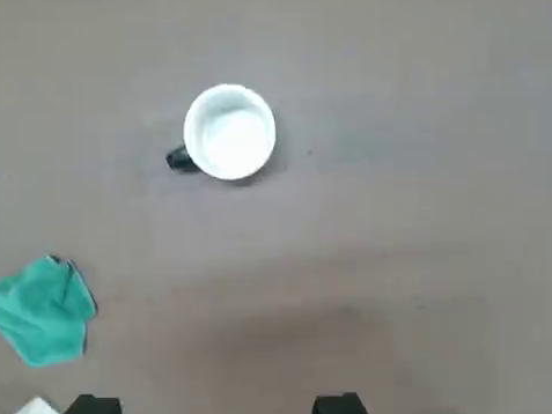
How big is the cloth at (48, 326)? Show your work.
True span ≈ 12.8 cm
Edges: (21, 271), (65, 359)
Span in pixels = √((65 - 21)² + (359 - 271)²) = 98 px
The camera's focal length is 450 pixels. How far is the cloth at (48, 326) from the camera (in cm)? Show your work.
Depth = focal length · true span / span in pixels = 450 · 12.8 / 98 = 58.8 cm
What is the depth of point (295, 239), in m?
0.567
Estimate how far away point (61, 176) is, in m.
0.561
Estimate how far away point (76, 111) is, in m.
0.549
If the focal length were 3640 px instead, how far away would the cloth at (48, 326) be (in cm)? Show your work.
Depth = focal length · true span / span in pixels = 3640 · 12.8 / 98 = 475.4 cm
